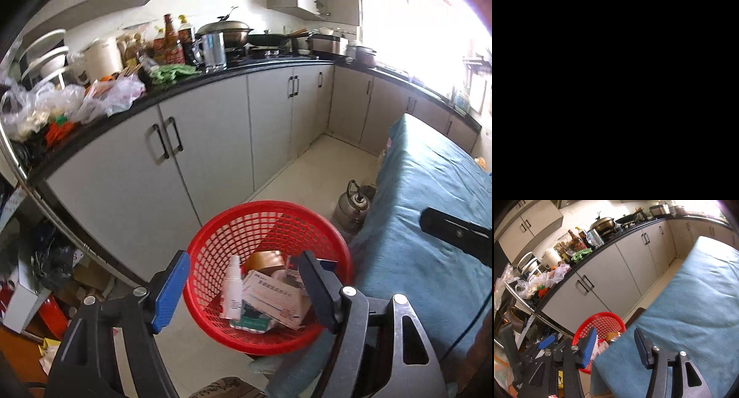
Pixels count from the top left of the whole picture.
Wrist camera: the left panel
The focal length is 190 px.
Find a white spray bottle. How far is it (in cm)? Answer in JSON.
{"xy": [232, 291], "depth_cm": 24.1}
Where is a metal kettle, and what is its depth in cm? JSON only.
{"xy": [353, 208], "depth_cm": 89.3}
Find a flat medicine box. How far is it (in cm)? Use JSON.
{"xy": [272, 298], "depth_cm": 23.7}
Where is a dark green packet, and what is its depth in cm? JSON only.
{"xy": [252, 321], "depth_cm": 23.3}
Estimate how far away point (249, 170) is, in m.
0.987
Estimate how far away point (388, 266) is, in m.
0.127
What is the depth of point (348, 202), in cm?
91.9
